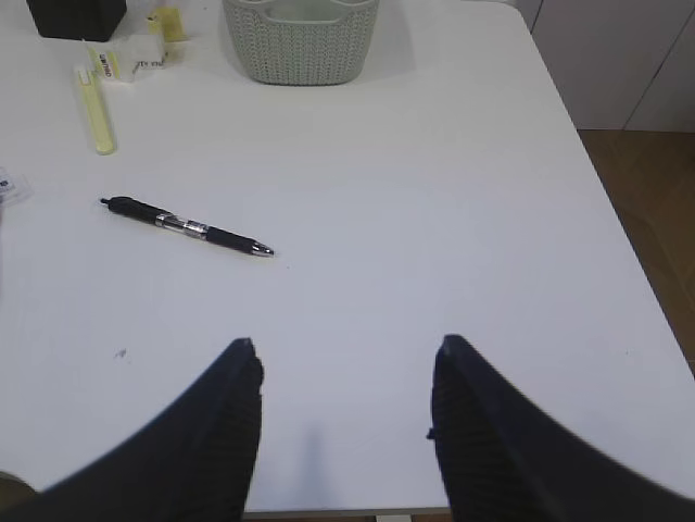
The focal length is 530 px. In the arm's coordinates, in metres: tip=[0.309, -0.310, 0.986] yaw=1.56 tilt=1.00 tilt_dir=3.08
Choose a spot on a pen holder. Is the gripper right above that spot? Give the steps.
Pen holder: at (290, 42)
Where the gripper would land: (309, 496)
Error right in the image ≈ -0.025 m
Error up in the image ≈ 0.384 m
Image right, in the arm's axes = (cos(yaw), sin(yaw)) = (cos(1.56), sin(1.56)) = (0.011, 1.000)
Image up, in the arm's axes = (-sin(yaw), cos(yaw)) = (-1.000, 0.011)
Move = error right × image right + error up × image up = -0.025 × (0.011, 1.000) + 0.384 × (-1.000, 0.011) = (-0.384, -0.021) m
Target = tip + move = (0.309, -0.310) + (-0.384, -0.021) = (-0.075, -0.331) m
Distance to move = √((-0.384)² + (-0.021)²) = 0.385 m
Lined up (within 0.02 m)? 0.385 ≥ 0.02, so no
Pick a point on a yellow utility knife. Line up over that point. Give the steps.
Yellow utility knife: at (100, 125)
Where the gripper would land: (309, 496)
Error right in the image ≈ -0.190 m
Error up in the image ≈ 0.307 m
Image right, in the arm's axes = (cos(yaw), sin(yaw)) = (cos(1.56), sin(1.56)) = (0.011, 1.000)
Image up, in the arm's axes = (-sin(yaw), cos(yaw)) = (-1.000, 0.011)
Move = error right × image right + error up × image up = -0.190 × (0.011, 1.000) + 0.307 × (-1.000, 0.011) = (-0.309, -0.187) m
Target = tip + move = (0.309, -0.310) + (-0.309, -0.187) = (0.000, -0.497) m
Distance to move = √((-0.309)² + (-0.187)²) = 0.361 m
Lined up before the move (within 0.02 m)? 0.361 ≥ 0.02, so no
